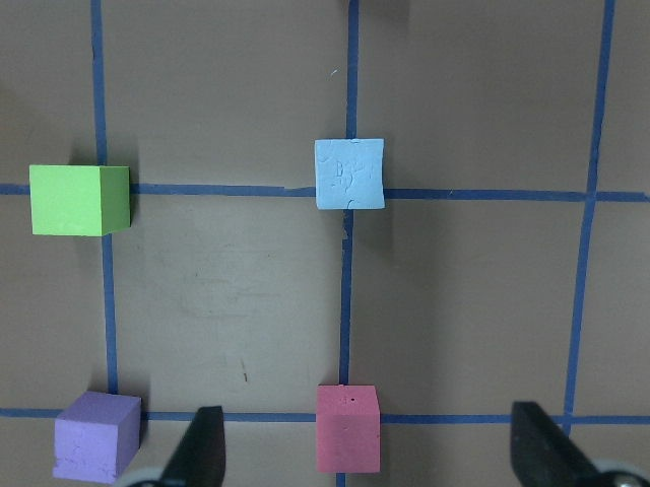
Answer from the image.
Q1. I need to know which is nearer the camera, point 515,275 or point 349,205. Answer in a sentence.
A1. Pretty sure it's point 349,205.

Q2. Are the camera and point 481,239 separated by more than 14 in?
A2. Yes.

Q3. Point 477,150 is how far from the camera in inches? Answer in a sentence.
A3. Its depth is about 17.8 in.

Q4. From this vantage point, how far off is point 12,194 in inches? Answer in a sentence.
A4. The camera is 17.9 in from point 12,194.

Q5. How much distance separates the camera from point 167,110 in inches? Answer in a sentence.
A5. I'd estimate 17.5 in.

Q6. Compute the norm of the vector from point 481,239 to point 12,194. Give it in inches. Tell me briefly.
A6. Just about 18.1 in.

